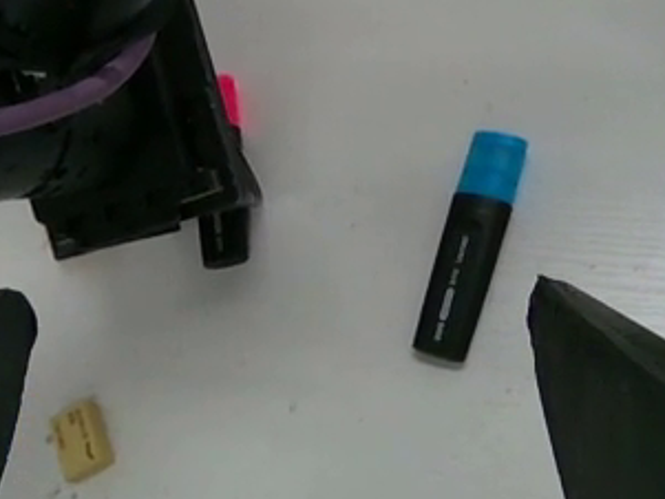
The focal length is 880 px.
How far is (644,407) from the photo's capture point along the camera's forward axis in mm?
101

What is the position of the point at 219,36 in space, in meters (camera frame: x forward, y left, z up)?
(0.493, 0.065, 0.123)

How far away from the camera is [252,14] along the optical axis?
1.610ft

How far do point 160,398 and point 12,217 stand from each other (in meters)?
0.15

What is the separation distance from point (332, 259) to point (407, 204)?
4.5 centimetres

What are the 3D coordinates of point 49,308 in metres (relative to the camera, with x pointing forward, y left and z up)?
(0.466, 0.151, -0.031)

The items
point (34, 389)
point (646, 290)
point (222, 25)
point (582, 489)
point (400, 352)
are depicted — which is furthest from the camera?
point (222, 25)

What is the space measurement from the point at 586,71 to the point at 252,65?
0.18 m

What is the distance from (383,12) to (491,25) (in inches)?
2.37

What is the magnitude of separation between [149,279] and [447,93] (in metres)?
0.18

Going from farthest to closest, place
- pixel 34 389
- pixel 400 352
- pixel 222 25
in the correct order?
pixel 222 25, pixel 34 389, pixel 400 352

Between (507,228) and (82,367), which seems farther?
(82,367)

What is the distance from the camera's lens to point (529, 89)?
41.9 cm

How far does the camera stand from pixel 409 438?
38.1 cm

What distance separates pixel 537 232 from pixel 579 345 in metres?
0.28

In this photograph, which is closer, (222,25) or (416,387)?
(416,387)

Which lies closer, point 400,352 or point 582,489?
point 582,489

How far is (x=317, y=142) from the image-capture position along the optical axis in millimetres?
448

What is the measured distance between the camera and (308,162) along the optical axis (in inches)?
17.54

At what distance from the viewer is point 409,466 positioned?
0.38 meters

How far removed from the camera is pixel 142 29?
0.26 m

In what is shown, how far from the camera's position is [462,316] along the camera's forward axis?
37.9 centimetres

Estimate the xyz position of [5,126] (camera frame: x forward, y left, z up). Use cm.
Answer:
(23.4, 8.9, 3.4)
